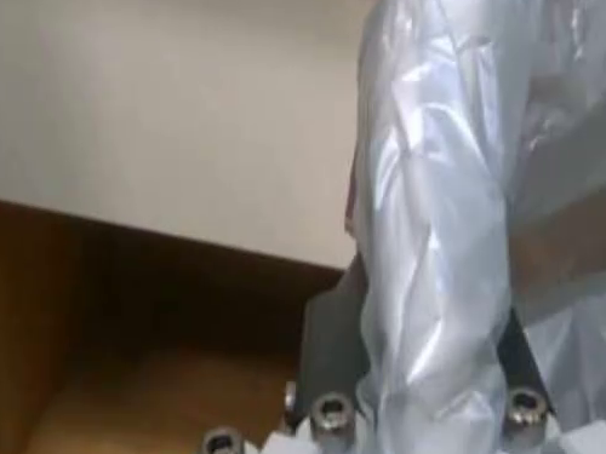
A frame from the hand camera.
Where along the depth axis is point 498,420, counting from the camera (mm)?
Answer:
98
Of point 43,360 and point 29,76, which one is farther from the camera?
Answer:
point 43,360
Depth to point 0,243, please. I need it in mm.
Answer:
430
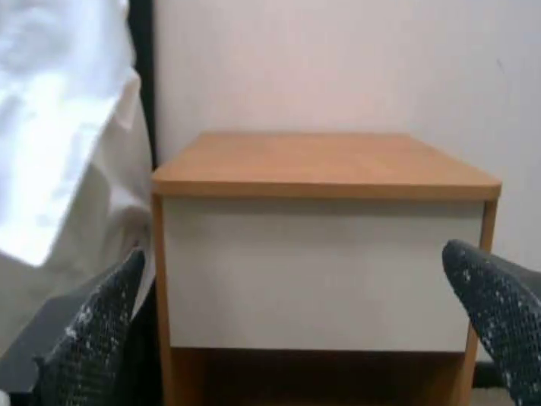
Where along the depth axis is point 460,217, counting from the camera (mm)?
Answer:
424
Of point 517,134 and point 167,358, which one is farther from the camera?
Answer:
point 517,134
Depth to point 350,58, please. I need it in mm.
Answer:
718
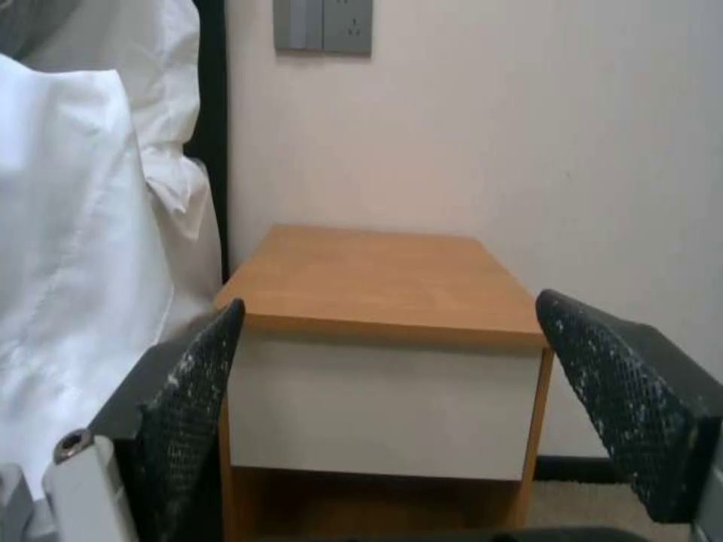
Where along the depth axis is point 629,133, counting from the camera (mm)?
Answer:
707
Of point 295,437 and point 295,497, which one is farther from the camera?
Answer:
point 295,497
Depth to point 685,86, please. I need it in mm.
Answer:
688
